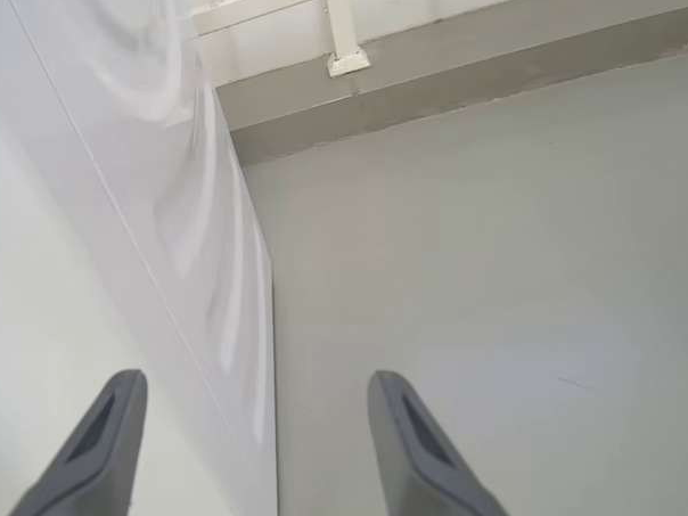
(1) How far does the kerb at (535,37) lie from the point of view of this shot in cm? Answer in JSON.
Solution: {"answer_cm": 96.8}
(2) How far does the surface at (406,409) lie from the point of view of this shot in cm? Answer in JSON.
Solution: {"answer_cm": 9.2}
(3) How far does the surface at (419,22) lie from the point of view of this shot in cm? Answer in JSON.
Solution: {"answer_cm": 110.1}
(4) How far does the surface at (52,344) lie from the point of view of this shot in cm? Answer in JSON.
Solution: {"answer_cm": 24.8}
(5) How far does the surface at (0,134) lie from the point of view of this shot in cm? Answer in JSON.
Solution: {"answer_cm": 18.9}
